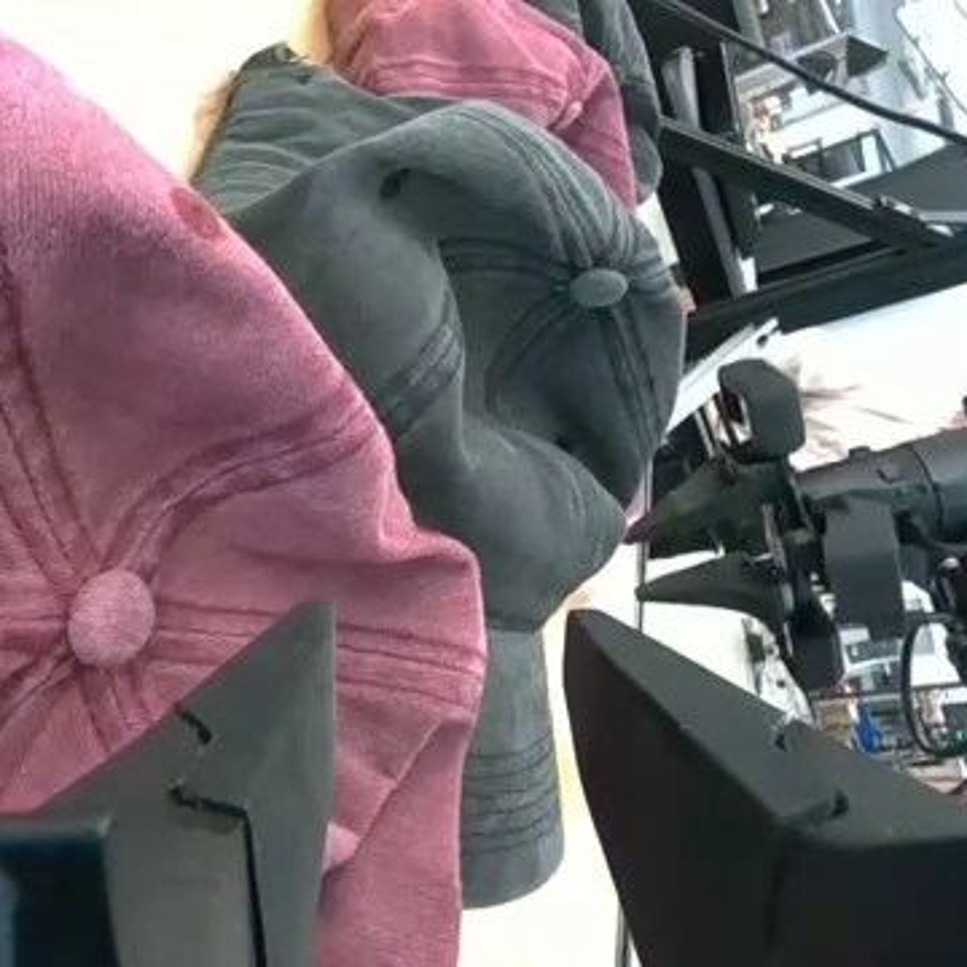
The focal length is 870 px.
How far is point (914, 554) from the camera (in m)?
0.439
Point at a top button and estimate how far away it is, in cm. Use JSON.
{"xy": [111, 619], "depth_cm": 13.8}
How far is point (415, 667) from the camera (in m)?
0.158
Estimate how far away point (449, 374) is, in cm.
19.5
